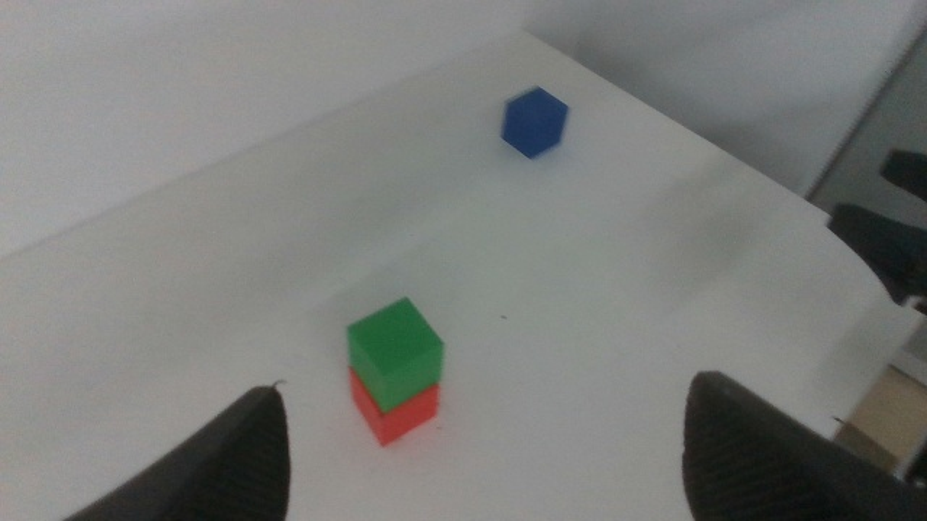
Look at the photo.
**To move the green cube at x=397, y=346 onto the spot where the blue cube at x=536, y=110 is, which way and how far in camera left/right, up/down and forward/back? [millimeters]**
124 right, then 221 up, then 271 forward

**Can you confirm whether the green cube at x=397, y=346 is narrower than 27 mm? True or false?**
false

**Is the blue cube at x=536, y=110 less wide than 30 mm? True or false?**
false

